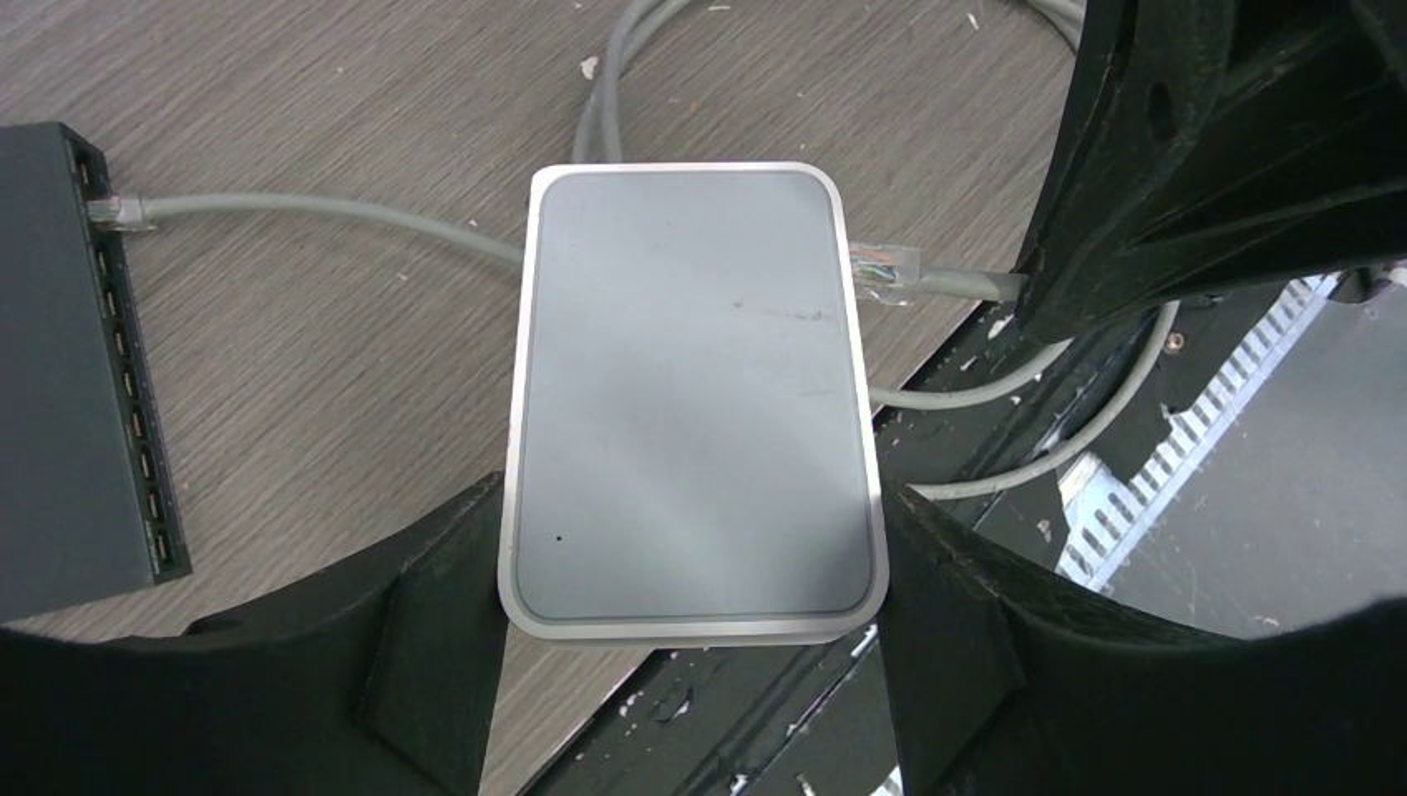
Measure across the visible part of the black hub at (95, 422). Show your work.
Actual span ≈ 15.6 cm
Opposite edges: (95, 150), (95, 599)
Span in pixels = 599 − 150 = 449 px
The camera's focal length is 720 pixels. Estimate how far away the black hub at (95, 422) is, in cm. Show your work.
Depth = focal length × actual span ÷ span in pixels = 720 × 15.6 ÷ 449 = 25.0 cm
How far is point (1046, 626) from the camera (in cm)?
6.9
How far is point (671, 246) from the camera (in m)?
0.150
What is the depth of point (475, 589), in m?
0.116
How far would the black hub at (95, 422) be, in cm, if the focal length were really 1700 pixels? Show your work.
Depth = focal length × actual span ÷ span in pixels = 1700 × 15.6 ÷ 449 = 59.1 cm
